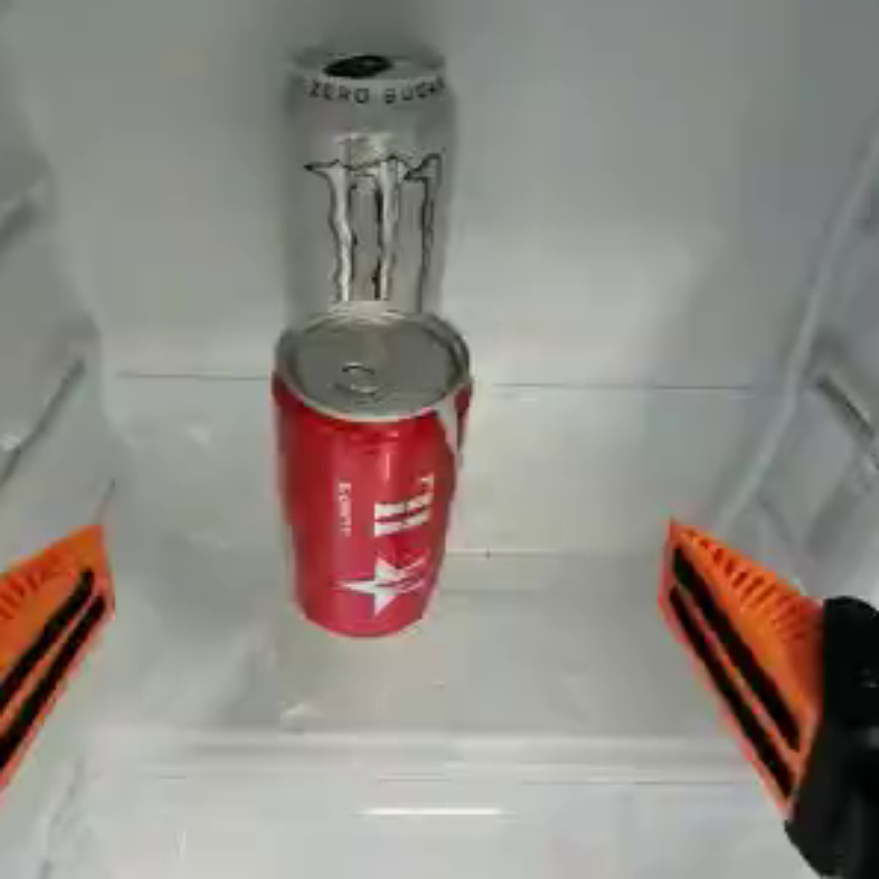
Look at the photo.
max dimension of the red can seen at (373, 387): 10.3 cm
the red can seen at (373, 387) or the silver can seen at (367, 110) nearer camera: The red can
the red can seen at (373, 387) width across: 4.9 cm
distance between the red can seen at (373, 387) and the silver can seen at (367, 110): 10.3 cm
